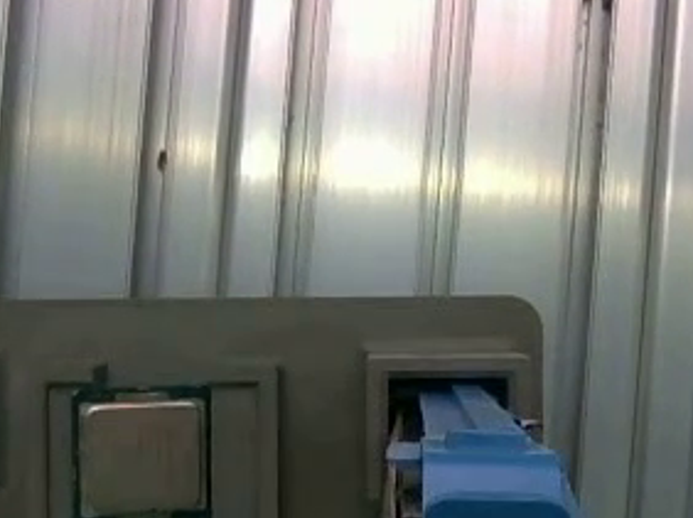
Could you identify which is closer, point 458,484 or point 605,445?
point 458,484

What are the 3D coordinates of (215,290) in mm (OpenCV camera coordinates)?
(-36, 9, 275)

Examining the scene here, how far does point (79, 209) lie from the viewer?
0.278m

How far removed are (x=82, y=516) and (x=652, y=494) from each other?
155 mm

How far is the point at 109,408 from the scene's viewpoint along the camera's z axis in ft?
0.836

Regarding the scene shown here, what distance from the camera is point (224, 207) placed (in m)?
0.277

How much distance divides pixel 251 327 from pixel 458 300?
5.6cm

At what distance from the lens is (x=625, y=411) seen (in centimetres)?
26.9

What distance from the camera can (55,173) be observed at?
27.9cm

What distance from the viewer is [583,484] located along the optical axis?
0.269m

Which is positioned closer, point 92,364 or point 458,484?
point 458,484

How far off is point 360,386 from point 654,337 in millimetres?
85

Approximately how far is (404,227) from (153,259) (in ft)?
0.232

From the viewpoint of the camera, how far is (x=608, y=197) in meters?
0.273

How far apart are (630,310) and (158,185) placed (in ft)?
0.451

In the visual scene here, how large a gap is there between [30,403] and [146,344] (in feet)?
0.108

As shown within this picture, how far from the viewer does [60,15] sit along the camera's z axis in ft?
0.923

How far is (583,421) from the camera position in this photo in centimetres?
26.9

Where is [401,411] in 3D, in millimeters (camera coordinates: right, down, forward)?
(13, 36, 229)

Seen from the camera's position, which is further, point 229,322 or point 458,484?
point 229,322

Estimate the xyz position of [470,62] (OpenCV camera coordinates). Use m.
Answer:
(0.035, -0.055, 0.276)
